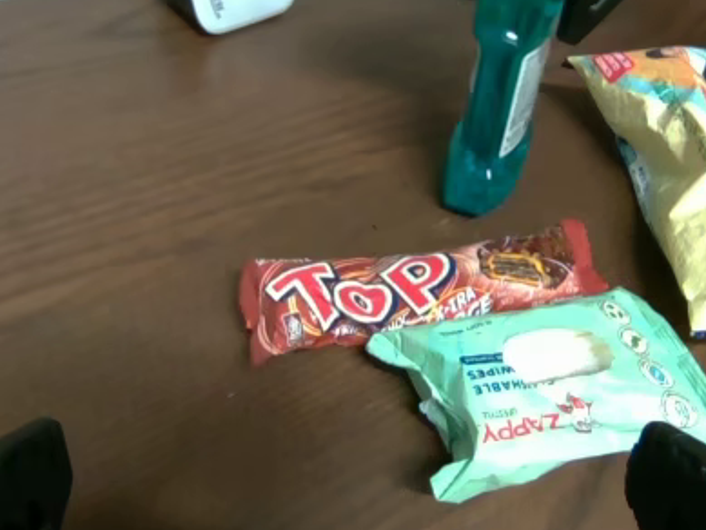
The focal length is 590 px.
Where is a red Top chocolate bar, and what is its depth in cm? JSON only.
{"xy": [314, 302], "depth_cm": 25.6}
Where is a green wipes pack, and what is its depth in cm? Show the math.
Location: (545, 382)
Edge pixels: (547, 307), (571, 460)
Span in the image = sqrt((571 - 547)^2 + (460 - 307)^2) = 155 px
True span ≈ 6.1 cm
Distance from the camera = focal length * true span / span in the image = 590 * 6.1 / 155 = 23.2 cm
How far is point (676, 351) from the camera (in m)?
0.23
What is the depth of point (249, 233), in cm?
31.1
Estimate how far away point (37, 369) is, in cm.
25.5
